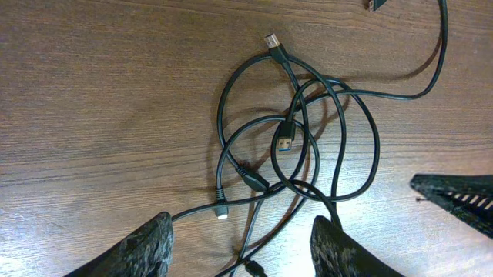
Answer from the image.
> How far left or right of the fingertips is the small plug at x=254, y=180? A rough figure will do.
1 cm to the right, more or less.
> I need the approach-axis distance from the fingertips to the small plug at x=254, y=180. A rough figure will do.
Estimated 17 cm.
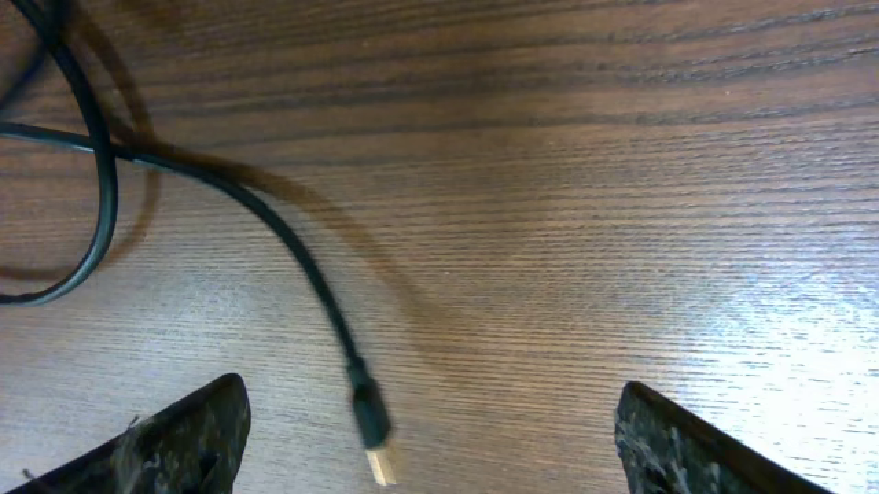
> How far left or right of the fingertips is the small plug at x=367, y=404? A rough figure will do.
3 cm to the left, more or less.
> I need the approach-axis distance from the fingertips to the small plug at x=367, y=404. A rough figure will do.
Estimated 6 cm.
